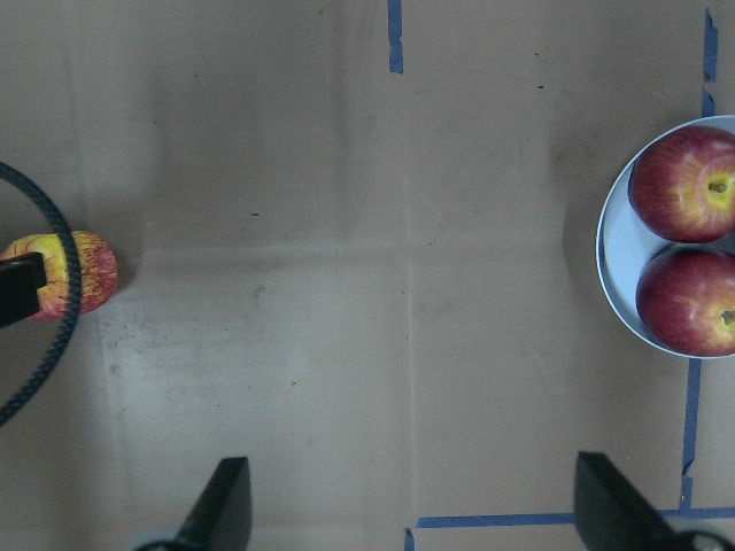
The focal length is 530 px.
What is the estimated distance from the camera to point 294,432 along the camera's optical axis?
44.3 cm

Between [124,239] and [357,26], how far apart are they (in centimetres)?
24.4

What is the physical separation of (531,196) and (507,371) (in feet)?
0.47

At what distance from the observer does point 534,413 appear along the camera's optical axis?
43.8 cm

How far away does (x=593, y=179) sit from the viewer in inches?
16.10

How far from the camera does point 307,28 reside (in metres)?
0.39

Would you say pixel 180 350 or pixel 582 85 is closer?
pixel 582 85

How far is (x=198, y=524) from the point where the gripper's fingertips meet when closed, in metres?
0.07

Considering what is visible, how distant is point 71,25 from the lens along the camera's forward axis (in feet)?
1.30

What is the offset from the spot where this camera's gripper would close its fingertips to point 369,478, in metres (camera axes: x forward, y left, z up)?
(0.289, 0.015, -0.114)

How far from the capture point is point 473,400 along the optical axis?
43.7 cm

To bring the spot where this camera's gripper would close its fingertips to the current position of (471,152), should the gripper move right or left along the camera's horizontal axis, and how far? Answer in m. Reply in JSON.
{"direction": "right", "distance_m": 0.063}

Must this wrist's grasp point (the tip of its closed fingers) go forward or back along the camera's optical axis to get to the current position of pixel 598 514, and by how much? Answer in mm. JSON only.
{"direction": "back", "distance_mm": 30}

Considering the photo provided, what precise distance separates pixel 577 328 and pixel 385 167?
0.20 m

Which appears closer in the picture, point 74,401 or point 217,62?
point 217,62

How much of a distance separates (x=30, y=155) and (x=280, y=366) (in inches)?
10.05

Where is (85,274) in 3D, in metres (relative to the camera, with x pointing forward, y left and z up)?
(0.376, 0.205, -0.002)

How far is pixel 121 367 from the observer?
0.44 metres

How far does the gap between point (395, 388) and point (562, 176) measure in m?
0.21

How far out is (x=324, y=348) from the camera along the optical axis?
1.417ft

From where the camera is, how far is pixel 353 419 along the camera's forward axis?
0.44 metres

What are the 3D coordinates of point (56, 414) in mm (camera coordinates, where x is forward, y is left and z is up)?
(443, 266, -120)

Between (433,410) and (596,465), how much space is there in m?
0.31

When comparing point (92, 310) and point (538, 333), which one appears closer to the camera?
point (92, 310)

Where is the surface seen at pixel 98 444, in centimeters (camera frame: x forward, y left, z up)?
(44.7, 23.3, -14.6)
